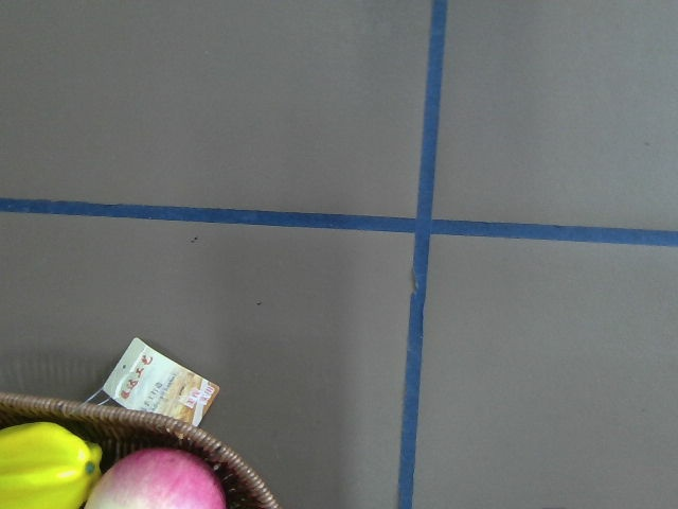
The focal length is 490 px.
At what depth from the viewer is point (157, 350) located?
0.35m

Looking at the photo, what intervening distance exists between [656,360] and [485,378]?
0.360ft

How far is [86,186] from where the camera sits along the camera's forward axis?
1.162 feet

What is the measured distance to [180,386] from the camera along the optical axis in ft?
1.12

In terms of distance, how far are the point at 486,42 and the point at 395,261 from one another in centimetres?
15.8

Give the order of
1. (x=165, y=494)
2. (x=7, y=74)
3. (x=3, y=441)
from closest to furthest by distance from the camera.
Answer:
(x=165, y=494) → (x=3, y=441) → (x=7, y=74)

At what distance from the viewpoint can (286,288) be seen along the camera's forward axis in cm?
34.1

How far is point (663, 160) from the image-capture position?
0.32m

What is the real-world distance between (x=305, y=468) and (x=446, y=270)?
16.8 cm

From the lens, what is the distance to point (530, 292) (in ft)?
1.07

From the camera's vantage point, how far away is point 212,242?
0.35m

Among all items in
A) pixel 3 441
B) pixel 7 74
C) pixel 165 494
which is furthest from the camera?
pixel 7 74

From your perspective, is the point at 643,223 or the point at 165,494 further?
the point at 643,223

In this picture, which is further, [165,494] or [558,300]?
[558,300]

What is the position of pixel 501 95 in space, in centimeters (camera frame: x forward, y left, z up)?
(32.6, -10.7, 10.4)

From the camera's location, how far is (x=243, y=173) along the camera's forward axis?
34.3cm

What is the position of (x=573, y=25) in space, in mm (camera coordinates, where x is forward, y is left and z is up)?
(321, -153, 149)

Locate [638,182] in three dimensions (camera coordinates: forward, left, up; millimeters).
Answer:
(318, -194, 45)

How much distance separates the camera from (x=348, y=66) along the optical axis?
335mm

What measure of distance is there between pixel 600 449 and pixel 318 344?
19.9 cm

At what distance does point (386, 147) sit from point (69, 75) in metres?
0.24

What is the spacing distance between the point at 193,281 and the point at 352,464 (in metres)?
0.17
